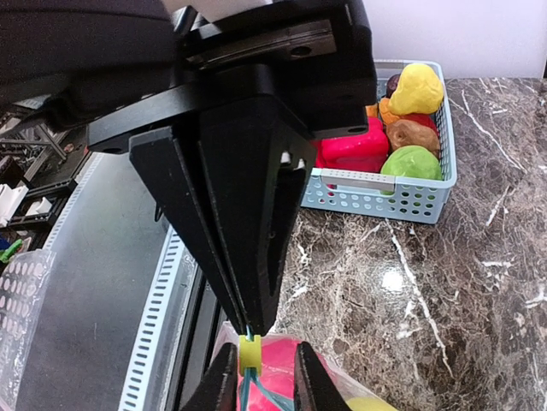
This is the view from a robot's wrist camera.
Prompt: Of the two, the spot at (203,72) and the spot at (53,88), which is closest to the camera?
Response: The spot at (53,88).

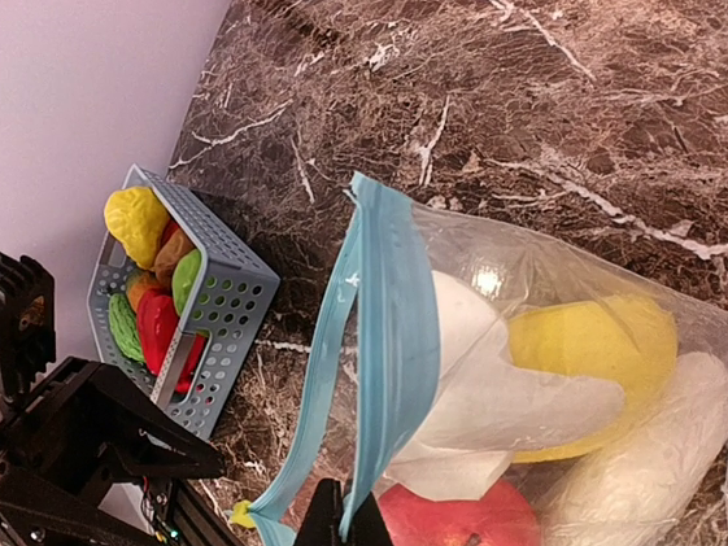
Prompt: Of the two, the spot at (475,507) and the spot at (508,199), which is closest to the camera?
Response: The spot at (475,507).

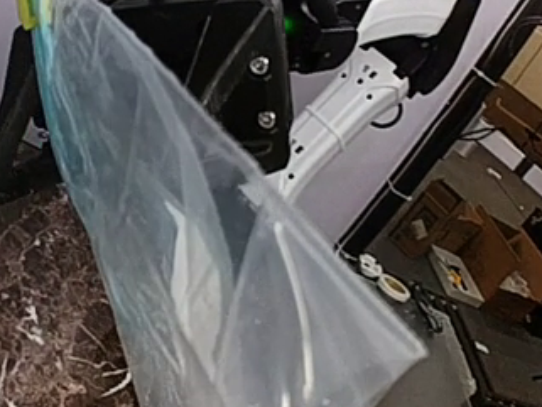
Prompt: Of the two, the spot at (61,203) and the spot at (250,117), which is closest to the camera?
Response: The spot at (250,117).

